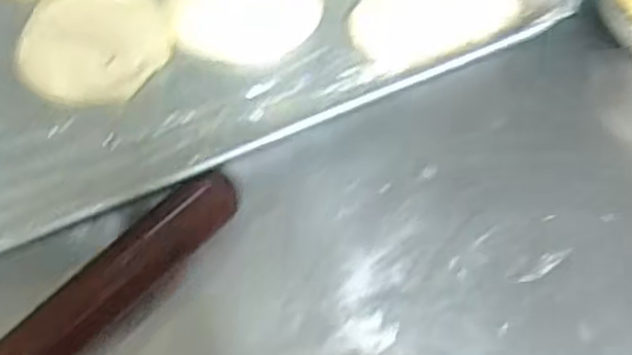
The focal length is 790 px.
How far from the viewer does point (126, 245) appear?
1.676ft

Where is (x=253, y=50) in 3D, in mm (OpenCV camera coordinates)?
(-47, -95, 597)

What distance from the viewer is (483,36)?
59.0cm

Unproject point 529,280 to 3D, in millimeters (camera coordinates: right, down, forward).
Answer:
(145, 71, 555)

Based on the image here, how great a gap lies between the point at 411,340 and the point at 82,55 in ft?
0.99

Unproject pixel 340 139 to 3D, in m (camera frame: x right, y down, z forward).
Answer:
(0.017, -0.027, 0.562)

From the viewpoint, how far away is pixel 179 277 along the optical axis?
519 millimetres

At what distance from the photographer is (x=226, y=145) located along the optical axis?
54.7 cm

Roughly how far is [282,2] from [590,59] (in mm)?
235

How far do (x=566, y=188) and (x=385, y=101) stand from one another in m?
0.14

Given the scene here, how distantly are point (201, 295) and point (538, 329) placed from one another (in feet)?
0.75

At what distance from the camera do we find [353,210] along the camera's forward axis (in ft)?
1.82

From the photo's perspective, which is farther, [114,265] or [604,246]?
[604,246]

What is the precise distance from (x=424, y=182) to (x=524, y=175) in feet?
0.24

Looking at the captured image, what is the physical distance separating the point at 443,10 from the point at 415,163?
4.79 inches

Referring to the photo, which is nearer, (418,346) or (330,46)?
(418,346)

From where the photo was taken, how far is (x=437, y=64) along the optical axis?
581 mm

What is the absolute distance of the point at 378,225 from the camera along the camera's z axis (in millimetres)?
554

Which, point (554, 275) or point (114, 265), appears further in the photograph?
point (554, 275)

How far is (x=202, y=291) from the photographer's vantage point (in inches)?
20.51

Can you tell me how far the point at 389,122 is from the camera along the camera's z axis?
0.57 m
